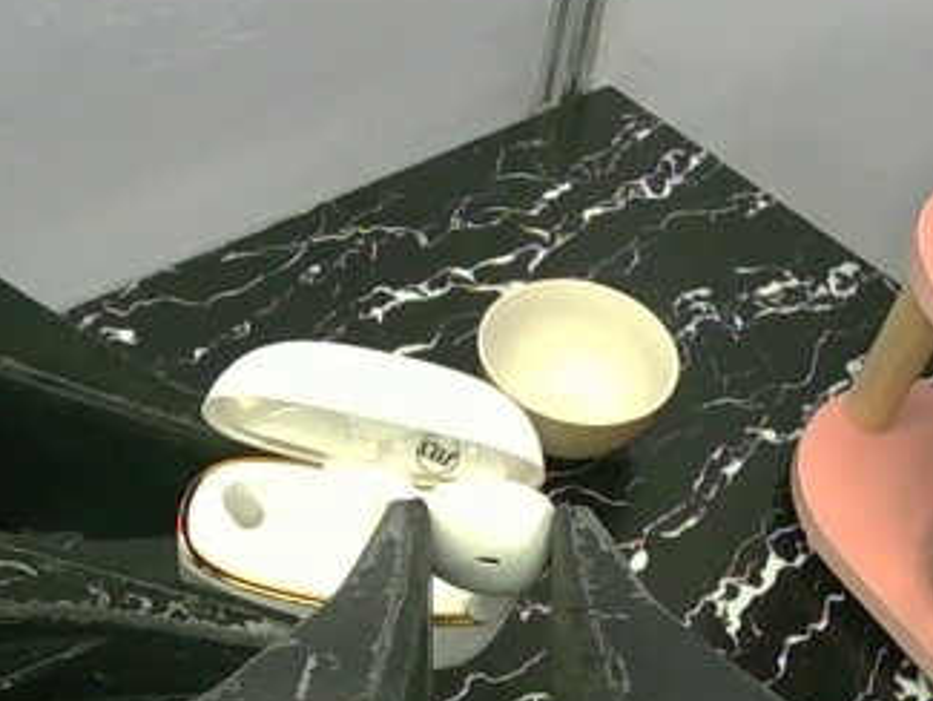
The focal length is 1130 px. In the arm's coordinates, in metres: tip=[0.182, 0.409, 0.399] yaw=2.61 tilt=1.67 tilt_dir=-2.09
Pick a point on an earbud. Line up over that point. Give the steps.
Earbud: pixel (492, 527)
Spot straight below the gripper: (494, 529)
Offset right in the picture ≈ -0.001 m
Offset up in the picture ≈ -0.005 m
Picture right, in the arm's axes = (cos(yaw), sin(yaw)) = (cos(2.61), sin(2.61)) = (-0.862, 0.507)
Picture up, in the arm's axes = (-sin(yaw), cos(yaw)) = (-0.507, -0.862)
Move = offset right · picture right + offset up · picture up = -0.001 · (-0.862, 0.507) + (-0.005) · (-0.507, -0.862) = (0.003, 0.004) m
New position = tip + move = (0.182, 0.409) + (0.003, 0.004) = (0.185, 0.413) m
Distance to move = √(0.003² + 0.004²) = 0.005 m
Already lined up (within 0.02 m)? 0.005 < 0.02, so yes
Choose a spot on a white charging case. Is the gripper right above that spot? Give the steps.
White charging case: pixel (366, 429)
Spot straight below the gripper: (494, 529)
Offset right in the picture ≈ -0.019 m
Offset up in the picture ≈ 0.024 m
Picture right, in the arm's axes = (cos(yaw), sin(yaw)) = (cos(2.61), sin(2.61)) = (-0.862, 0.507)
Picture up, in the arm's axes = (-sin(yaw), cos(yaw)) = (-0.507, -0.862)
Move = offset right · picture right + offset up · picture up = -0.019 · (-0.862, 0.507) + 0.024 · (-0.507, -0.862) = (0.004, -0.030) m
New position = tip + move = (0.182, 0.409) + (0.004, -0.030) = (0.186, 0.379) m
Distance to move = √(0.004² + (-0.030)²) = 0.030 m
Lined up (within 0.02 m)? 0.030 ≥ 0.02, so no
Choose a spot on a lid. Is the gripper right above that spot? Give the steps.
Lid: pixel (314, 400)
Spot straight below the gripper: (494, 529)
Offset right in the picture ≈ -0.026 m
Offset up in the picture ≈ 0.025 m
Picture right, in the arm's axes = (cos(yaw), sin(yaw)) = (cos(2.61), sin(2.61)) = (-0.862, 0.507)
Picture up, in the arm's axes = (-sin(yaw), cos(yaw)) = (-0.507, -0.862)
Move = offset right · picture right + offset up · picture up = -0.026 · (-0.862, 0.507) + 0.025 · (-0.507, -0.862) = (0.010, -0.035) m
New position = tip + move = (0.182, 0.409) + (0.010, -0.035) = (0.192, 0.374) m
Distance to move = √(0.010² + (-0.035)²) = 0.036 m
Lined up (within 0.02 m)? 0.036 ≥ 0.02, so no
